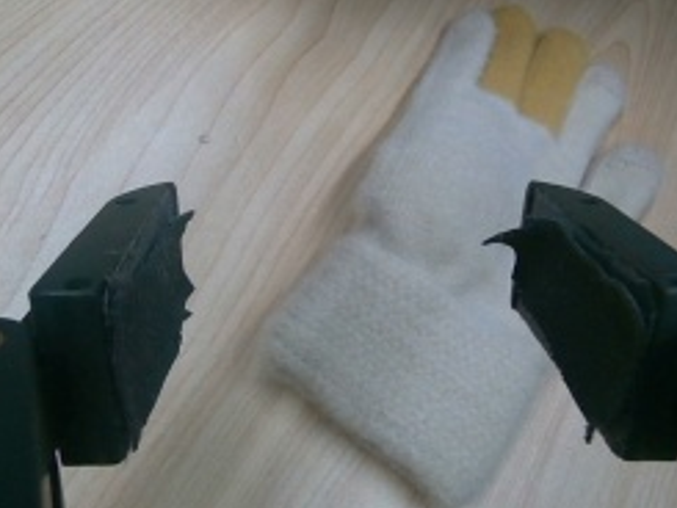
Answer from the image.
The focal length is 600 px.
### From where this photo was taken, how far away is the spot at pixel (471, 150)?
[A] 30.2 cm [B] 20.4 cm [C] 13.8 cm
[B] 20.4 cm

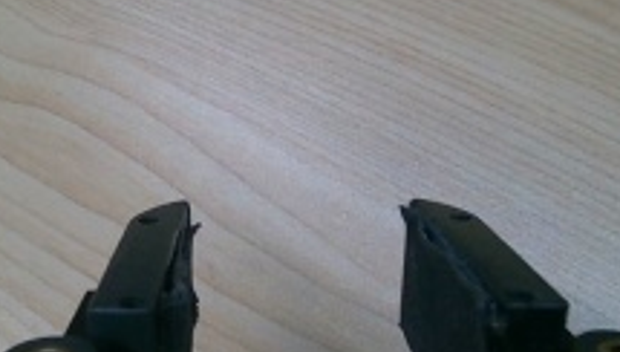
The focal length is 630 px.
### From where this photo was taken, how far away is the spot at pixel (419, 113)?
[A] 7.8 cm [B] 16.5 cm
[B] 16.5 cm

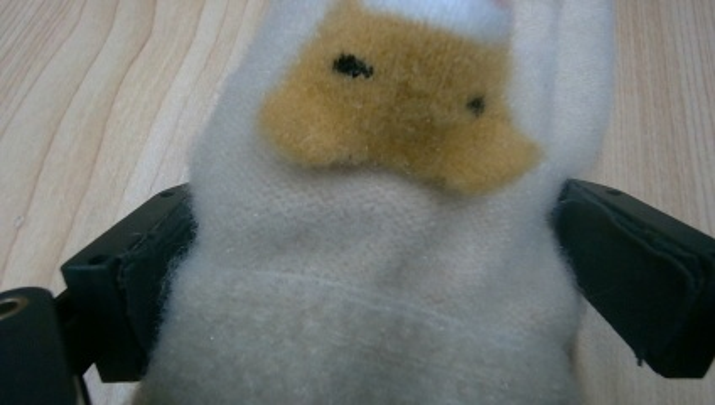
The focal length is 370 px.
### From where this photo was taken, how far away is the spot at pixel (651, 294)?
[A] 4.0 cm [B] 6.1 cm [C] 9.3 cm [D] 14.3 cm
[B] 6.1 cm

